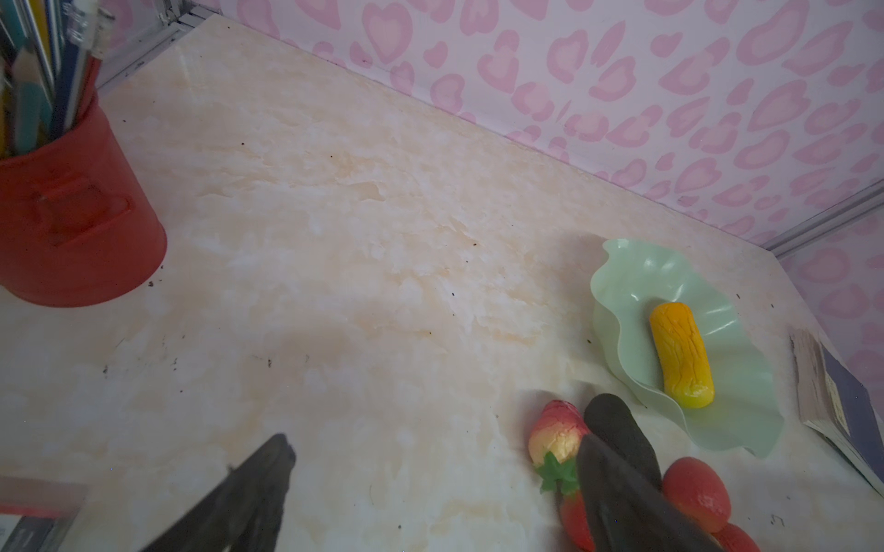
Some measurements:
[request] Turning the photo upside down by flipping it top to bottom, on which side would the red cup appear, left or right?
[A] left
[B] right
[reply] [A]
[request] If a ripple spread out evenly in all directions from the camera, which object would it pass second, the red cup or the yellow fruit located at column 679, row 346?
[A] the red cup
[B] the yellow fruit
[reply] [B]
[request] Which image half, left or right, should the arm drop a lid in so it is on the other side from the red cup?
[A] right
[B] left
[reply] [A]
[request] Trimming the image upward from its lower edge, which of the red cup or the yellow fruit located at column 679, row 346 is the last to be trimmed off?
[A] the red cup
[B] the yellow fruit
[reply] [A]
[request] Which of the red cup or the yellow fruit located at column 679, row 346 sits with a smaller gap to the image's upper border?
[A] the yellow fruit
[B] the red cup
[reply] [B]
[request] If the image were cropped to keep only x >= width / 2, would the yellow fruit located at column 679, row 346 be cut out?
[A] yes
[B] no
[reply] [B]
